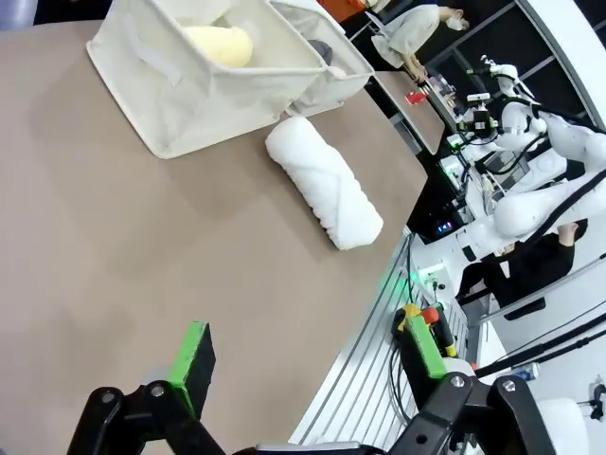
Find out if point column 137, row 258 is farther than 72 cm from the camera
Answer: No.
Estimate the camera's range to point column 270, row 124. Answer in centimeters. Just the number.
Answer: 55
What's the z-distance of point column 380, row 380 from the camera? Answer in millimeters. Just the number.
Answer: 660
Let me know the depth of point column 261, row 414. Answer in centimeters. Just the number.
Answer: 30
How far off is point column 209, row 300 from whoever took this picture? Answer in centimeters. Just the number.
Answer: 33
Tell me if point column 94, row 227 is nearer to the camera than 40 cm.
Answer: Yes.
